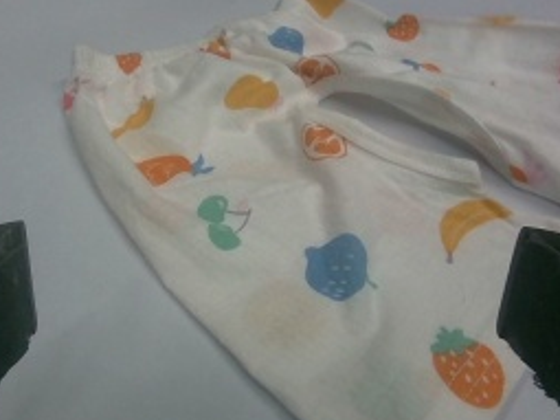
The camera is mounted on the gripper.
- Where along the depth axis is the spot at pixel x=288, y=249, counting from the camera?
(A) 427 millimeters (B) 201 millimeters (C) 95 millimeters
- B
- Which one is farther, camera-wise: the spot at pixel x=238, y=297 or the spot at pixel x=350, y=159?
(A) the spot at pixel x=350, y=159 (B) the spot at pixel x=238, y=297
- A
- How far does the spot at pixel x=506, y=359 lie from the point of view of this shot?
(A) 81 millimeters (B) 178 millimeters
- B
- Is the spot at pixel x=80, y=289 at a shallower depth than the spot at pixel x=556, y=115?
(A) Yes (B) No
- A
- Can you tell how far the spot at pixel x=409, y=260 is from the camera?
(A) 207 millimeters (B) 340 millimeters
- A
